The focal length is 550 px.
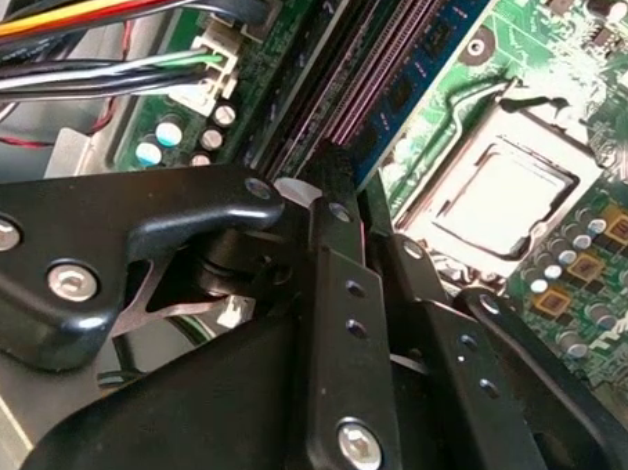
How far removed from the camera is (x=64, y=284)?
0.234ft

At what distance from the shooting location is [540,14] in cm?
15.7

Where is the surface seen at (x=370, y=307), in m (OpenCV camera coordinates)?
(0.010, 0.012, 0.095)

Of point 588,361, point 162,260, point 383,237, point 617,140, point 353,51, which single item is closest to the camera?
point 162,260

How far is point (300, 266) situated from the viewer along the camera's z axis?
108 millimetres

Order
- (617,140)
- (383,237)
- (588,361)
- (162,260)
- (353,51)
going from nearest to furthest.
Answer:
(162,260)
(383,237)
(353,51)
(617,140)
(588,361)

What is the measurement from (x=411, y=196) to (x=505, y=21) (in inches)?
2.40

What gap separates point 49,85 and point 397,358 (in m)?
0.09

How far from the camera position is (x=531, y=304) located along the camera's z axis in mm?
213

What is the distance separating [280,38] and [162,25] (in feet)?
0.12

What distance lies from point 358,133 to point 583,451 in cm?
10.2

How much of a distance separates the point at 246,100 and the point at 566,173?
0.11 metres

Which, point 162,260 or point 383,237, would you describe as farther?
point 383,237

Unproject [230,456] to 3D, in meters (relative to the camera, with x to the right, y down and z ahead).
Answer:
(-0.010, 0.027, 0.066)

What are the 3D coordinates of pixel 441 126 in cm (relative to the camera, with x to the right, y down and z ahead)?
(4.1, -3.5, 17.4)

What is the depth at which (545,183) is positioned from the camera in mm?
181

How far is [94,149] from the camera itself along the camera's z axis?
0.18 meters

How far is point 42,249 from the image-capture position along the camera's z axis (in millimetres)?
74

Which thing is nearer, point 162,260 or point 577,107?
point 162,260

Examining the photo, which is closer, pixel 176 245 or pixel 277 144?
pixel 176 245

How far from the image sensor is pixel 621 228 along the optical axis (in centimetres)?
18.9

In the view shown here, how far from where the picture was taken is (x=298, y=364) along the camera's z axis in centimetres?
8.1
